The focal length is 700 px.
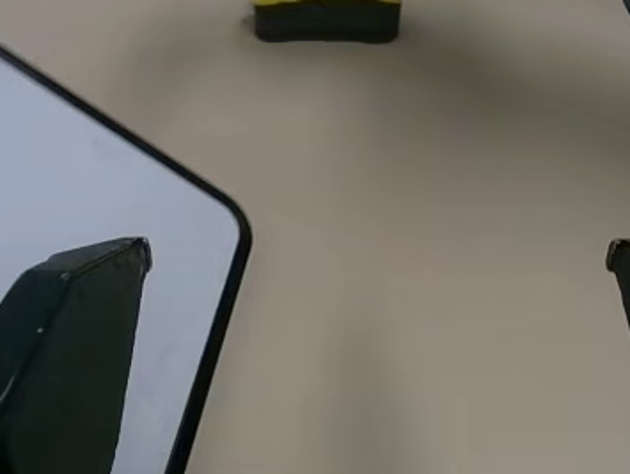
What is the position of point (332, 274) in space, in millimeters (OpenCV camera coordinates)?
(6, 12, 222)

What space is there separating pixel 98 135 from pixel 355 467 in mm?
124

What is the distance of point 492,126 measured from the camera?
28.5 cm

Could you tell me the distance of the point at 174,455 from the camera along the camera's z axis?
0.565 feet

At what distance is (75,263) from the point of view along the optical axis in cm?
8.1

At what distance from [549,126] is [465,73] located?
0.048 metres

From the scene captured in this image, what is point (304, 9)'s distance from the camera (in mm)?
317

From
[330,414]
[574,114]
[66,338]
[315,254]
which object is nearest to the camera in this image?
[66,338]

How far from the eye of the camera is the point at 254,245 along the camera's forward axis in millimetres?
228

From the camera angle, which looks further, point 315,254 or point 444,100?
point 444,100

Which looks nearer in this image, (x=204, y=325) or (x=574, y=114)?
(x=204, y=325)

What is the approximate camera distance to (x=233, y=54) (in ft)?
1.028

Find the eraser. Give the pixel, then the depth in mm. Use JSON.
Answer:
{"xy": [325, 6], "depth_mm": 315}

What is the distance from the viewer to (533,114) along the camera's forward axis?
0.292m

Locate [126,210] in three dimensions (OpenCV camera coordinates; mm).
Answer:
(-55, -8, 206)

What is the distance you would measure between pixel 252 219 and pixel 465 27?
0.170 meters

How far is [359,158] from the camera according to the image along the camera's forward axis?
0.265 metres

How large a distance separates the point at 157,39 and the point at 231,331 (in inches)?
6.74
